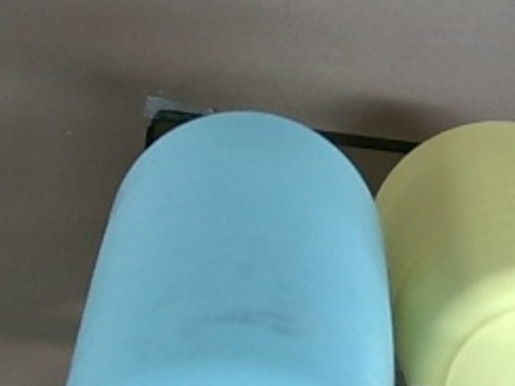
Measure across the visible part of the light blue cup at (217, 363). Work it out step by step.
Physical span ≈ 5.7 cm
Edge pixels: (73, 363), (393, 363)
Span in the image = 393 - 73 = 320 px
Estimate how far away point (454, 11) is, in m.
0.32
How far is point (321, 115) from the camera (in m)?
0.33
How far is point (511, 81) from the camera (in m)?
0.33
